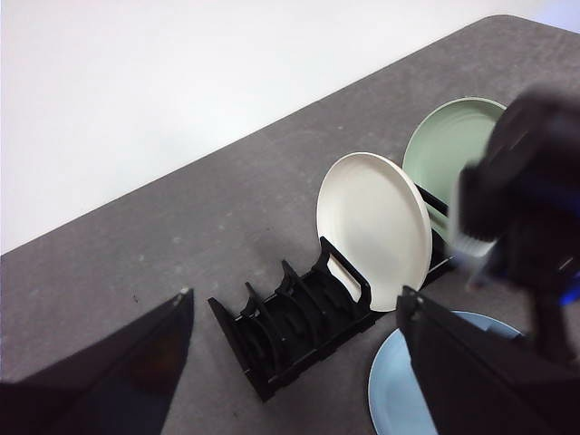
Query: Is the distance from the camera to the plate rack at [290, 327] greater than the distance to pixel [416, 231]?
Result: yes
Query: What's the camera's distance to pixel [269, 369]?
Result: I'd say 49.9 cm.
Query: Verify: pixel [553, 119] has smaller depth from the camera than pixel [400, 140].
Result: yes
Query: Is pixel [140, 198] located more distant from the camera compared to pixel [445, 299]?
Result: yes
